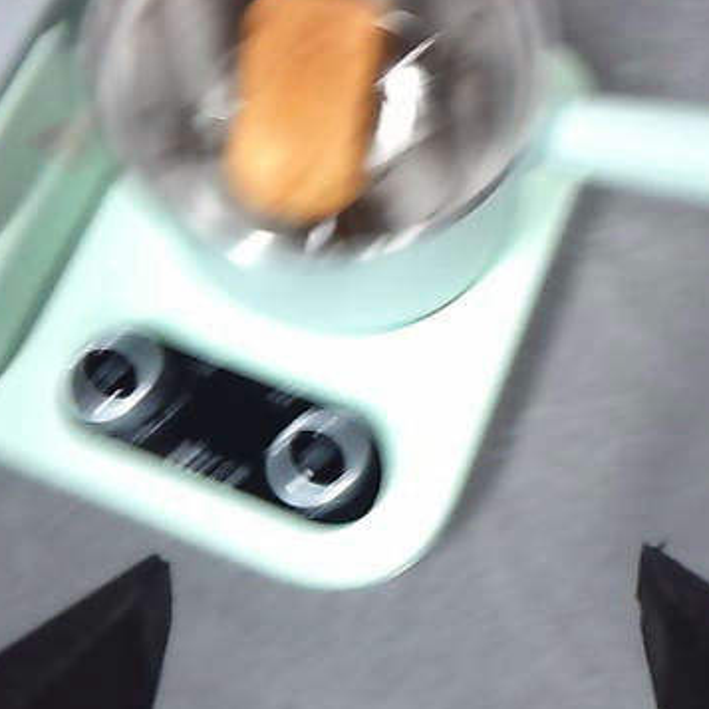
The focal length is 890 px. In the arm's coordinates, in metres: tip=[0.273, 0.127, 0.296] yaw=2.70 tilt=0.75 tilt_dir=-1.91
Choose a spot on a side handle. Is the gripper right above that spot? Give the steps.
Side handle: at (26, 2)
Spot straight below the gripper: (458, 677)
Error right in the image: about -0.149 m
Error up in the image: about 0.222 m
Image right, in the arm's axes = (cos(yaw), sin(yaw)) = (cos(2.70), sin(2.70)) = (-0.904, 0.427)
Image up, in the arm's axes = (-sin(yaw), cos(yaw)) = (-0.427, -0.904)
Move = error right * image right + error up * image up = -0.149 * (-0.904, 0.427) + 0.222 * (-0.427, -0.904) = (0.040, -0.264) m
Target = tip + move = (0.273, 0.127) + (0.040, -0.264) = (0.313, -0.137) m
Length of the move = sqrt(0.040^2 + (-0.264)^2) = 0.267 m
Lined up (within 0.02 m)? 0.267 >= 0.02, so no
